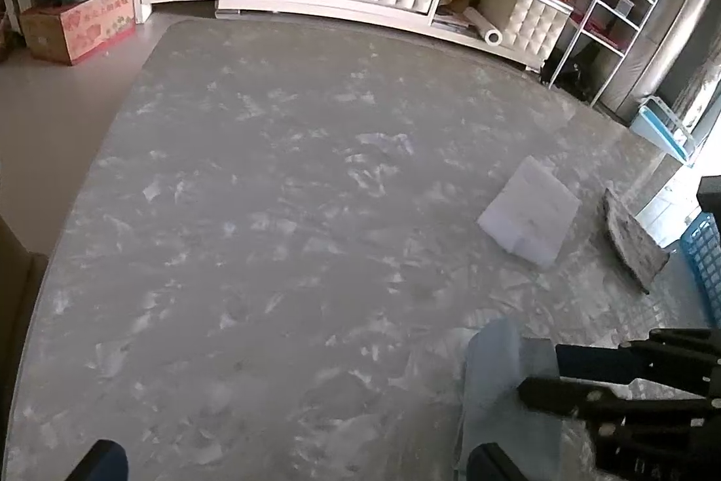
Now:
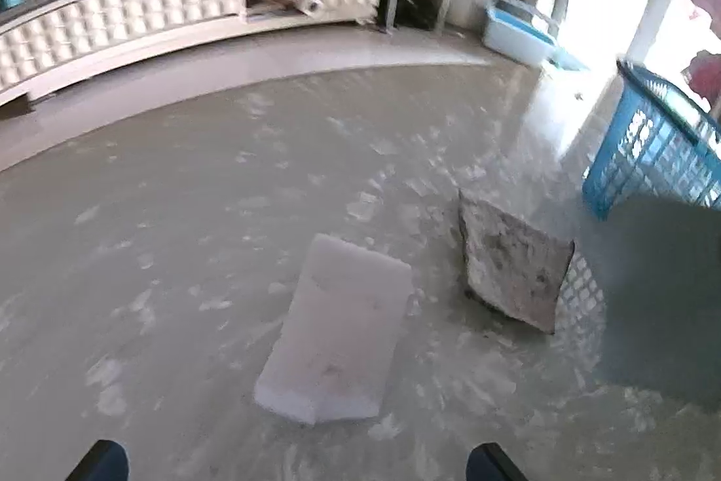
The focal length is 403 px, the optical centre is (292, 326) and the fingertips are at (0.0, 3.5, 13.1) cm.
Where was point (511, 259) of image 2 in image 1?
[631, 239]
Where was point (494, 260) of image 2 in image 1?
[621, 233]
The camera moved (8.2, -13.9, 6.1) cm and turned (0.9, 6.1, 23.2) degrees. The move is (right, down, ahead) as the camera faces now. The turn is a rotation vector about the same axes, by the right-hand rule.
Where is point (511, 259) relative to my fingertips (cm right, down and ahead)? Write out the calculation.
Match in image 1: (631, 239)
Lens distortion: too large to triangulate
Depth ~ 22.5 cm
Right of the camera ~ 13.9 cm
Down from the camera ~ -4.2 cm
Offset = (right, down, depth) - fingertips = (13.9, -4.2, 22.5) - (0.0, 3.5, 13.1) = (13.9, -7.7, 9.4) cm
Is that point where the fingertips would close? no
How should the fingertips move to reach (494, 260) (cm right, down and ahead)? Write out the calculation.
Match in image 1: (621, 233)
Lens distortion: too large to triangulate
Depth ~ 22.5 cm
Right of the camera ~ 12.6 cm
Down from the camera ~ -4.1 cm
Offset = (right, down, depth) - fingertips = (12.6, -4.1, 22.5) - (0.0, 3.5, 13.1) = (12.6, -7.6, 9.4) cm
Is that point where the fingertips would close? no
